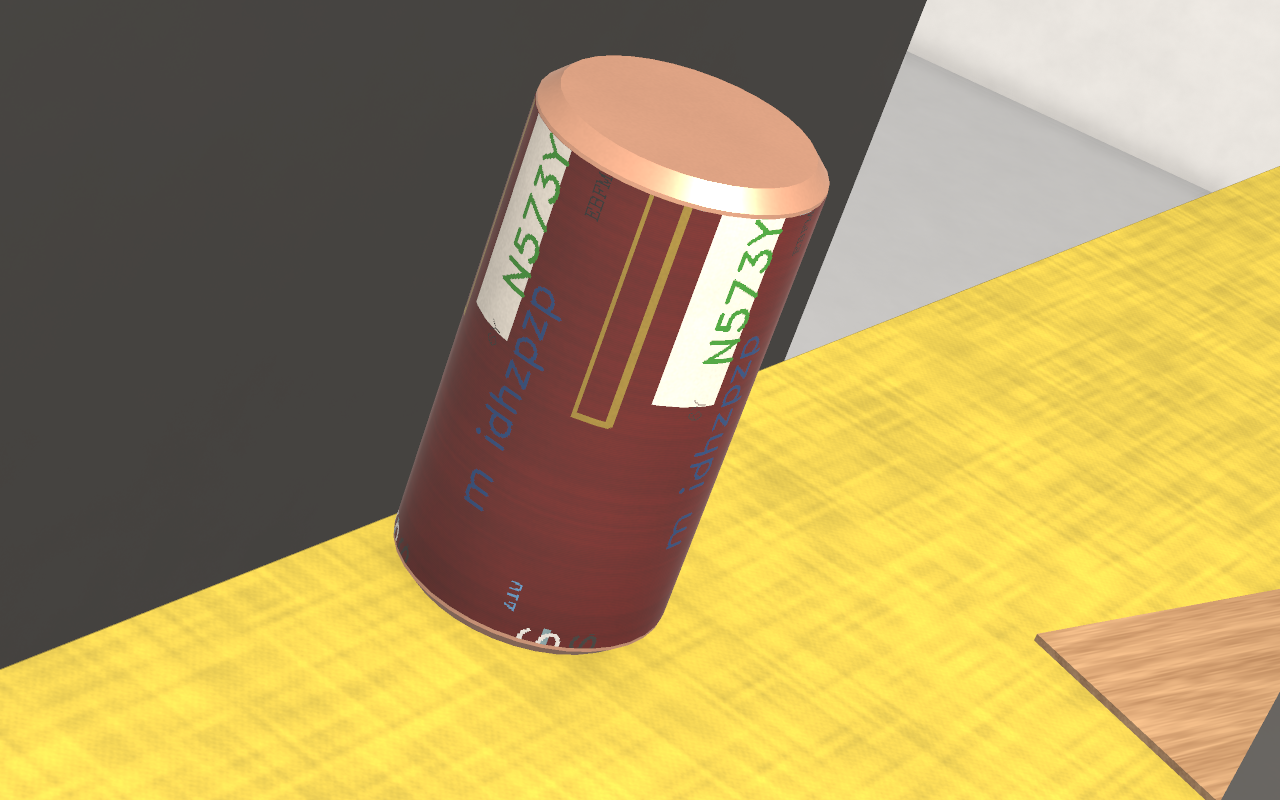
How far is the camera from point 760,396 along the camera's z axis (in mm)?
771

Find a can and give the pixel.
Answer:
[606, 352]

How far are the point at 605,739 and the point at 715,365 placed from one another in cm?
8.6

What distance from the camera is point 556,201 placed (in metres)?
0.583

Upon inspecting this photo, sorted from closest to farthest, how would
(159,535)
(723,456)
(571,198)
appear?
(571,198) → (723,456) → (159,535)

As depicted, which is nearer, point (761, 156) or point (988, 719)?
point (761, 156)

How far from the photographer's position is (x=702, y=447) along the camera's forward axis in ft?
2.004

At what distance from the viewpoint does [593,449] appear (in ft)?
1.968

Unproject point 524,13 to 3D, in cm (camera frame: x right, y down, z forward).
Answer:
(-4.2, -14.1, 102.1)

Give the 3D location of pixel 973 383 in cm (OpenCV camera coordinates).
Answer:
(9.8, -0.5, 82.1)

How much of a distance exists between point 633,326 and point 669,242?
0.82 inches

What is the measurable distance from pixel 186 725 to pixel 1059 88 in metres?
3.220

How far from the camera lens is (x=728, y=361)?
0.599m

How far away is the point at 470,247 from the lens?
42.52 inches

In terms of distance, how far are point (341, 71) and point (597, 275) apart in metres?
0.389

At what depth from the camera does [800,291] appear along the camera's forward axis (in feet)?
4.424

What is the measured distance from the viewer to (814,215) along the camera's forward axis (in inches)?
23.37

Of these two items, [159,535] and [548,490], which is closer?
[548,490]
